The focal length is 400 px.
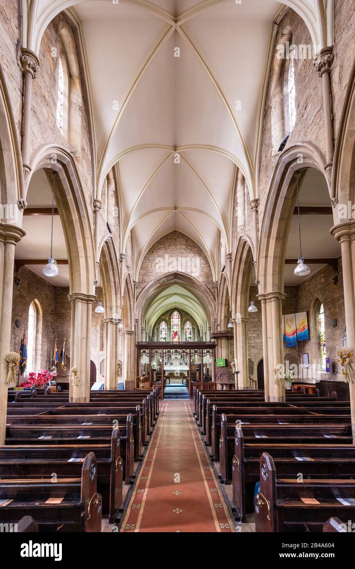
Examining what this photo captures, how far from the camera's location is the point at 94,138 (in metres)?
12.7

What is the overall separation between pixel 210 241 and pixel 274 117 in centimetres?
1282

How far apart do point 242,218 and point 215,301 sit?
9.25 meters

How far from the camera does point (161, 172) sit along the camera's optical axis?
740 inches

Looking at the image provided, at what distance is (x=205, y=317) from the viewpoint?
3647cm

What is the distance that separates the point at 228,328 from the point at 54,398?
12.8 meters

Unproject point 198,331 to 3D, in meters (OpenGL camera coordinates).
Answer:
(2.31, -5.29, -45.19)

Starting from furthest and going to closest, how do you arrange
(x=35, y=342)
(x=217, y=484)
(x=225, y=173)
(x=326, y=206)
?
(x=35, y=342), (x=225, y=173), (x=326, y=206), (x=217, y=484)

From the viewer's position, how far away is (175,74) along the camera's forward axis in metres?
13.2

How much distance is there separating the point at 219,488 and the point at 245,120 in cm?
1083

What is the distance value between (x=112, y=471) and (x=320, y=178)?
381 inches

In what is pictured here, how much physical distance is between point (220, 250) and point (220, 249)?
0.13 metres

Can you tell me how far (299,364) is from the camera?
23000 millimetres

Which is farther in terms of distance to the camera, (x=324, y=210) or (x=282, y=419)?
(x=324, y=210)

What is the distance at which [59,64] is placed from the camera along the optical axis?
34.1 ft

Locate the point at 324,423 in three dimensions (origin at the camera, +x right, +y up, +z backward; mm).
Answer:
(2720, -2583, -7488)

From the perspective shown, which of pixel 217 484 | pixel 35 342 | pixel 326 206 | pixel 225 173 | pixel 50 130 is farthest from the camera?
pixel 35 342

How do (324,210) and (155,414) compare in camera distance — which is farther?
(155,414)

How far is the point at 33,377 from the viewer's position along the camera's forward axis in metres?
14.8

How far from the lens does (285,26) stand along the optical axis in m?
10.1

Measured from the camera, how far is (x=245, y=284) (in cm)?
1778

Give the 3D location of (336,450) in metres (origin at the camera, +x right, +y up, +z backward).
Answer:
(2.04, -2.14, -5.20)

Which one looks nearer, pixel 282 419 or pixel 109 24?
pixel 282 419
